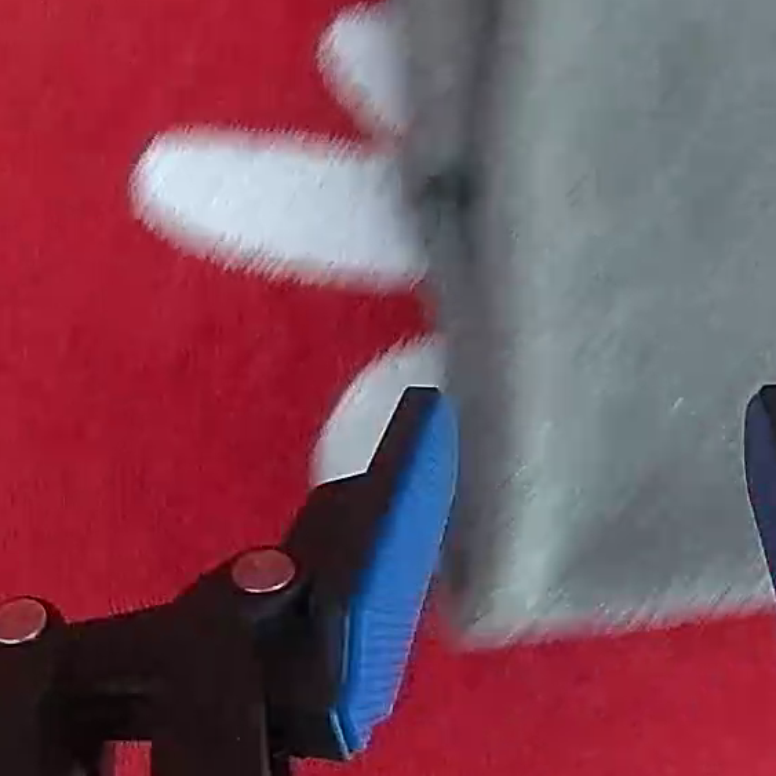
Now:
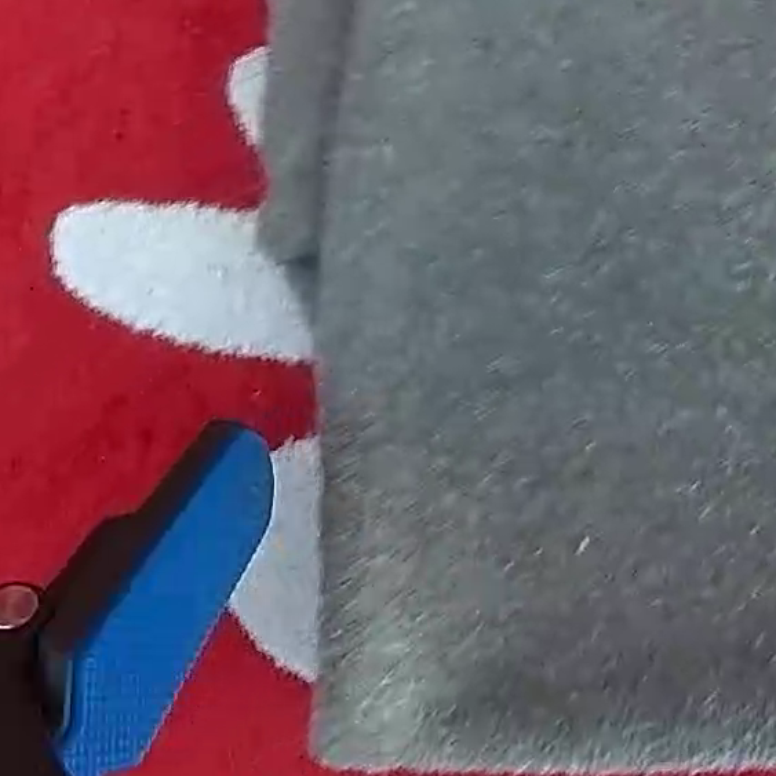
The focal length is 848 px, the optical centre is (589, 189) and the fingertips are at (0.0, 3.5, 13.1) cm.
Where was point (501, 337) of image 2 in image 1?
[617, 248]
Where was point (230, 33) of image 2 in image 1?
out of view
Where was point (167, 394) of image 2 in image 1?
[264, 319]
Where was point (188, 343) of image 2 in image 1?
[289, 267]
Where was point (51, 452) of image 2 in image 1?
[127, 386]
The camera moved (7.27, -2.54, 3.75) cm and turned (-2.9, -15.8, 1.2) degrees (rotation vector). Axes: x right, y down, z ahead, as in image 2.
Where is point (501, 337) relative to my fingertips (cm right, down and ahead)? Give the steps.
Match in image 1: (617, 248)
Lens distortion: small
Corrected for the turn = (617, 248) rotated by (2.9, 15.8, -1.2) degrees = (860, 203)
Disparity in x = 860 − 501 = 359 px
Pixels from centre = 860 − 589 = 271 px
Depth = (focal length × move right − pixels from centre × move ahead) / disparity = (848 × 7.27 − 271 × 3.75) / 359 = (6164.96 − 1016.25) / 359 = 5148.71 / 359 = 14.3 cm
Right of the camera = (x − centre x) × depth / focal length = (501 − 589) × 14.3 / 848 = -1.5 cm
Down from the camera = (y − centre y) × depth / focal length = (337 − 189) × 14.3 / 848 = 2.5 cm
From the fingertips = (right, down, depth) − fingertips = (-1.5, 2.5, 14.3) − (0.0, 3.5, 13.1) = (-1.5, -1.0, 1.2) cm
Would closing now pinch that exact spot? maybe
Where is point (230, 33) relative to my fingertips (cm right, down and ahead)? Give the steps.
Match in image 1: out of view, so can't triangulate
Depth by eye ≈ 18.4 cm
Right of the camera ≈ -8.4 cm
Down from the camera ≈ -3.7 cm
From the fingertips = (right, down, depth) − fingertips = (-8.4, -3.7, 18.4) − (0.0, 3.5, 13.1) = (-8.4, -7.2, 5.3) cm
Would closing now pinch that exact spot? no
